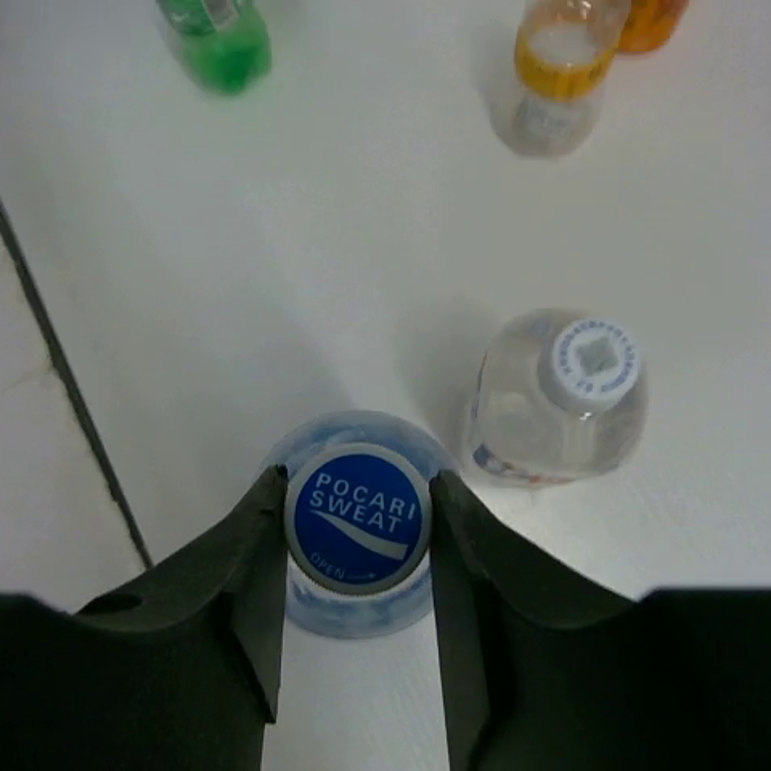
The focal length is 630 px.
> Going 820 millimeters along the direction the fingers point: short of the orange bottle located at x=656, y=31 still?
No
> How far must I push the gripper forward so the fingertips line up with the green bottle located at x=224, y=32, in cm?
About 35.5 centimeters, forward only.
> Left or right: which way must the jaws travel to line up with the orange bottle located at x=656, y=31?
Hmm, right.
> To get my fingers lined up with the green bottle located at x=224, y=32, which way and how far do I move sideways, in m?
I'd say 0.089 meters left.
